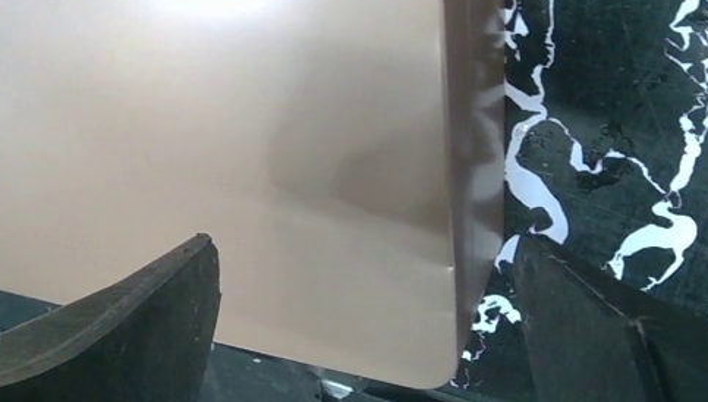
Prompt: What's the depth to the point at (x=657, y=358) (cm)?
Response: 7.6cm.

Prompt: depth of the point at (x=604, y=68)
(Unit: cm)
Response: About 18.7cm from the camera.

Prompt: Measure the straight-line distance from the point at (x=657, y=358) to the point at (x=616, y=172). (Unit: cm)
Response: Somewhere around 13.8cm.

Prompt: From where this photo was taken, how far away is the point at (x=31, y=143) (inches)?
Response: Its depth is about 7.8in.

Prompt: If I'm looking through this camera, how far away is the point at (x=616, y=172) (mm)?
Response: Maybe 202mm.

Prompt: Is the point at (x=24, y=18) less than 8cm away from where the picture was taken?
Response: No

